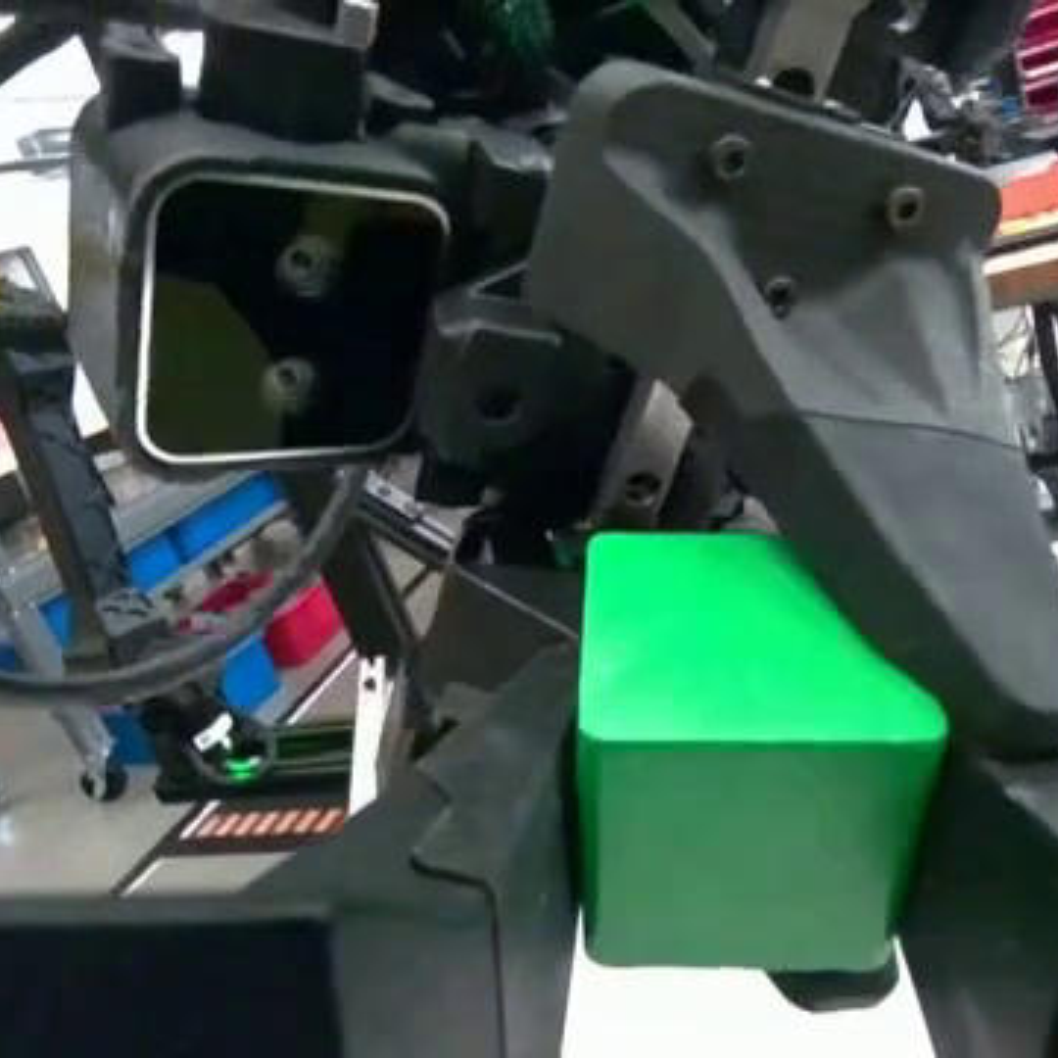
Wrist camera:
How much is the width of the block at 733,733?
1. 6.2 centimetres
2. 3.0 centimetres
2.
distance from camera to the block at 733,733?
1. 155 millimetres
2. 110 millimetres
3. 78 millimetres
3.
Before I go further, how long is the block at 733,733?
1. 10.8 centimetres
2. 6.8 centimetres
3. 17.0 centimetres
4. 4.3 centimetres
4.
